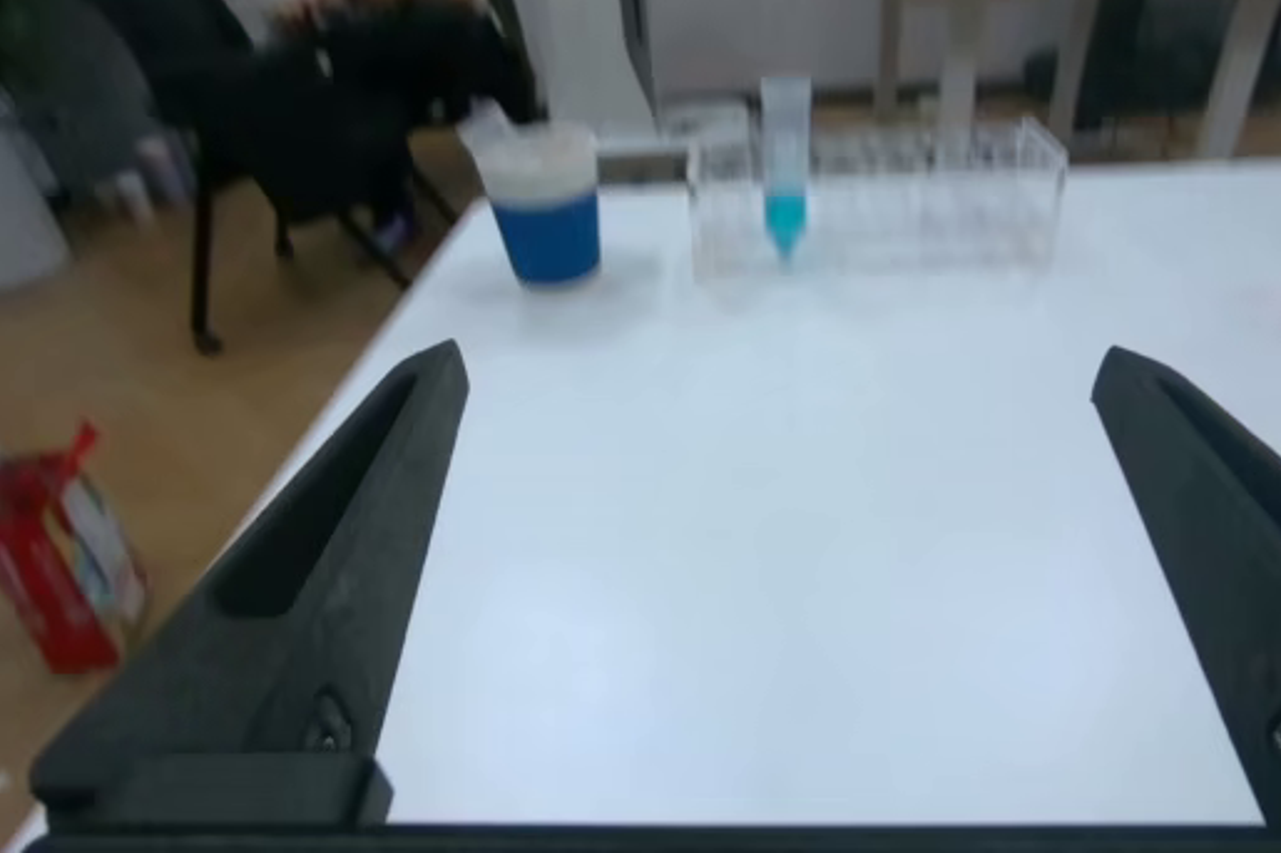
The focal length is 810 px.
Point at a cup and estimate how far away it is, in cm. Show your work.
Location: (541, 160)
Edges: (528, 127), (575, 279)
Span in pixels = sqrt((575 - 528)^2 + (279 - 127)^2) = 159 px
True span ≈ 10.8 cm
Distance from the camera = focal length * true span / span in pixels = 810 * 10.8 / 159 = 55.0 cm
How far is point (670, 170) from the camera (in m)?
2.159
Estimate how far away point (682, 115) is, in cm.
232.2
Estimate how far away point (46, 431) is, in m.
1.727
